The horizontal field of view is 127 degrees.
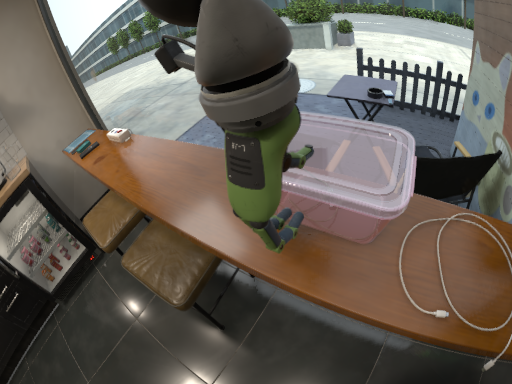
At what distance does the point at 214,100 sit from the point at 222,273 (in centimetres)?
123.6

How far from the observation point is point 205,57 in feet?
0.30

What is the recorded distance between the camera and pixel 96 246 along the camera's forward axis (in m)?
1.46

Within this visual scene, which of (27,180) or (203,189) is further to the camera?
(27,180)

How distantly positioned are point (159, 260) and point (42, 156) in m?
1.60

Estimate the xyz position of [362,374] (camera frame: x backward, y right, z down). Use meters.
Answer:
(-0.703, 0.458, 0.784)

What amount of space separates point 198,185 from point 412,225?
0.52 m

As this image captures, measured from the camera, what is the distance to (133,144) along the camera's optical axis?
937mm

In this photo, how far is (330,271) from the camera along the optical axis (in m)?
0.37

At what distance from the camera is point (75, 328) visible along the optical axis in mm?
1076

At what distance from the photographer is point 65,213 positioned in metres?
1.20

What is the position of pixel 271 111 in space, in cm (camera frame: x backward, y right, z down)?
(-12.2, 0.9, -4.4)

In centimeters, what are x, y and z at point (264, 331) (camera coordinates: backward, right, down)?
(-96.0, 4.0, 66.0)

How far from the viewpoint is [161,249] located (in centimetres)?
86.4

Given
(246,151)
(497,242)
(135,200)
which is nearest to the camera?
(246,151)

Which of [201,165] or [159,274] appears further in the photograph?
[159,274]

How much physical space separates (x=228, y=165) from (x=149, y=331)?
1.31m

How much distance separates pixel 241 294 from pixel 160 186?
75.5cm

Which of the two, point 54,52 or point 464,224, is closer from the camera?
point 464,224

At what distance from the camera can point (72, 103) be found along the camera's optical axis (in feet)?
4.76

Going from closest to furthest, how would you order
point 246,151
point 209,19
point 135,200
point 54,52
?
point 209,19
point 246,151
point 135,200
point 54,52

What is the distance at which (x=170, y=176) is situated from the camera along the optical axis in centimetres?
67.5

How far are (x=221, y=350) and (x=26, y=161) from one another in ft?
5.75
